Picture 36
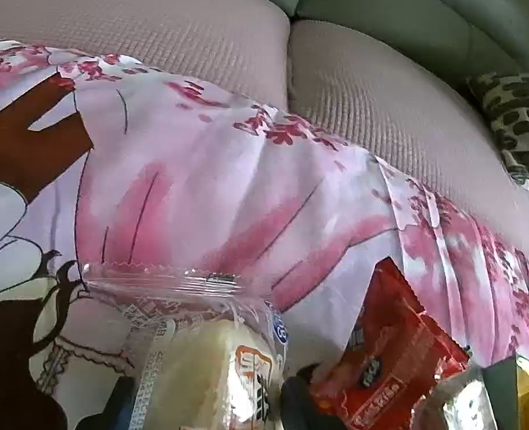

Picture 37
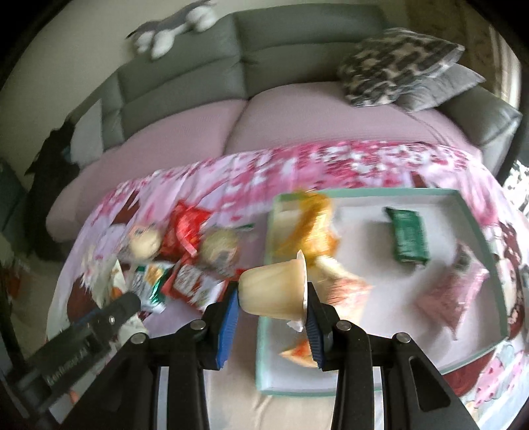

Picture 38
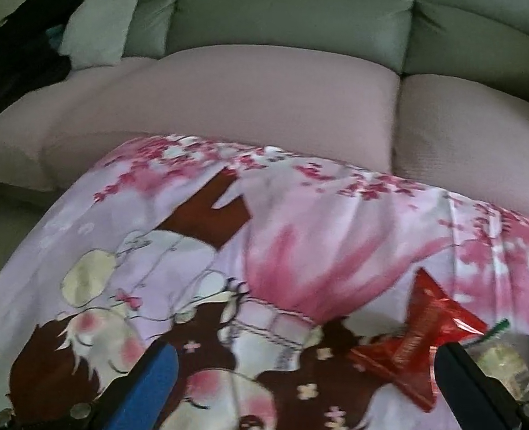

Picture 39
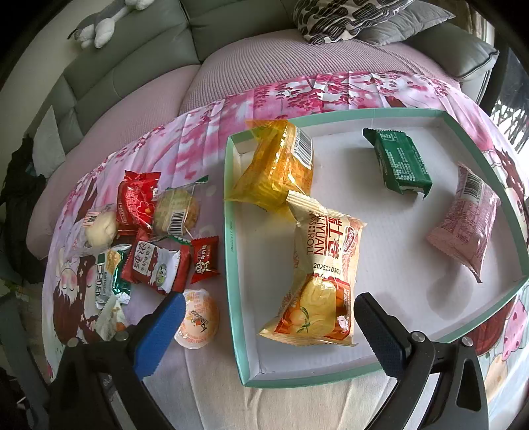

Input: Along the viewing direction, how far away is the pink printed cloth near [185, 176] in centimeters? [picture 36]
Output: roughly 18.8 cm
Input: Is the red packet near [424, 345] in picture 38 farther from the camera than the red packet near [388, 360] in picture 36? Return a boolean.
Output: true
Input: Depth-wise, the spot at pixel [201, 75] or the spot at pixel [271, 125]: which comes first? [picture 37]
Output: the spot at pixel [271, 125]
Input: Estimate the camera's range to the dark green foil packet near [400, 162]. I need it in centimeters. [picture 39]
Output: roughly 14.0 cm
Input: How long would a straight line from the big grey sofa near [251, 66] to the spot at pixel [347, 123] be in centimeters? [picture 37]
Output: roughly 63.6 cm
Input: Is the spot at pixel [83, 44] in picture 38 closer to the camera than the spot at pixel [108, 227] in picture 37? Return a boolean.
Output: false
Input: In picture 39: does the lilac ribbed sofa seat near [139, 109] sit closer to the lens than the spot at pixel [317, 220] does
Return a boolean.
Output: false
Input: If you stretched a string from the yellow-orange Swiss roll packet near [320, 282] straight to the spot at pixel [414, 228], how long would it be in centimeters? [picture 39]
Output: roughly 10.7 cm
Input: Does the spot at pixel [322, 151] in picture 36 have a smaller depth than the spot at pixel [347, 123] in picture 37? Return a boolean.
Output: true
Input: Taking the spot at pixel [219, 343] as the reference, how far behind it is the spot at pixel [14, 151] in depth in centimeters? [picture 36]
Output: roughly 6.2 cm
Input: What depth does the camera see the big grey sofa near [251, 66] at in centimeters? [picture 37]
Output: roughly 69.0 cm
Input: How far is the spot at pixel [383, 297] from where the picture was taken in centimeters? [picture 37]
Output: roughly 18.1 cm
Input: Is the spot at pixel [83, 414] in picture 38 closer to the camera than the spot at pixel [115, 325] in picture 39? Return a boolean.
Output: true
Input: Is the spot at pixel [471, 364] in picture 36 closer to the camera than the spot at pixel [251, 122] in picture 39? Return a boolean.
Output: false
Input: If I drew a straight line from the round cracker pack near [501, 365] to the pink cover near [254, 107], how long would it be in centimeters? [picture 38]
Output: roughly 49.3 cm
